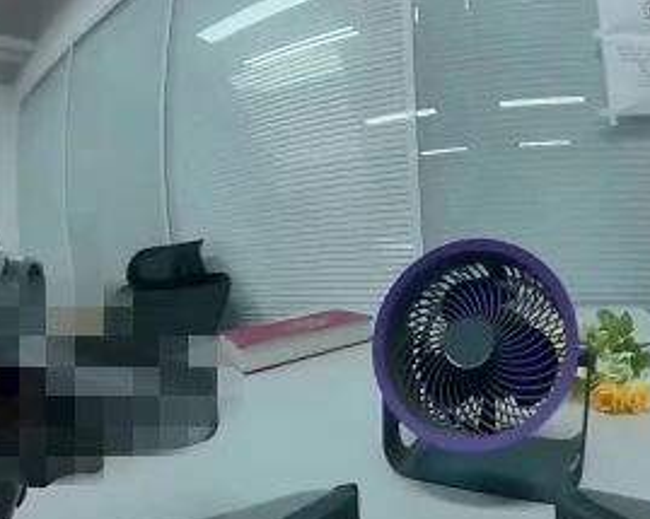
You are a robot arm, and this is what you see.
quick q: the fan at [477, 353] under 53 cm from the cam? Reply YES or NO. YES
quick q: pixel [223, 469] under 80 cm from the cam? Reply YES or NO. YES
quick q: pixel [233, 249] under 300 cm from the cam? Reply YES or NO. YES
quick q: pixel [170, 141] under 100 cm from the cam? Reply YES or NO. NO
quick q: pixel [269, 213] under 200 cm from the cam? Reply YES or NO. YES
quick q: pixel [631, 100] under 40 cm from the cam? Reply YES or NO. NO
